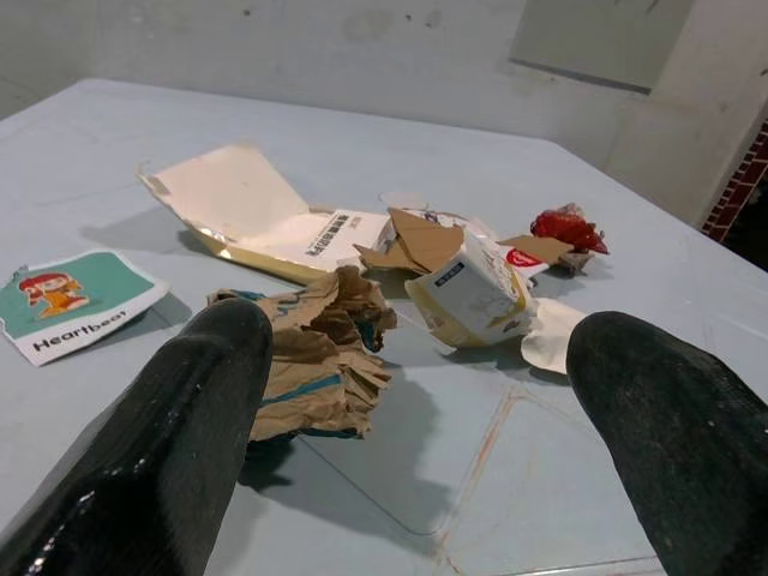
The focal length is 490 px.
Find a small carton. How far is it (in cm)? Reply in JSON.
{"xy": [225, 192], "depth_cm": 33.6}
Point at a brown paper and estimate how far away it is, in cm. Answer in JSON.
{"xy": [327, 383], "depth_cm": 14.8}
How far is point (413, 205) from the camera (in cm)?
45.8
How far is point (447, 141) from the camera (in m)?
0.797
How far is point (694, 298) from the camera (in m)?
0.406
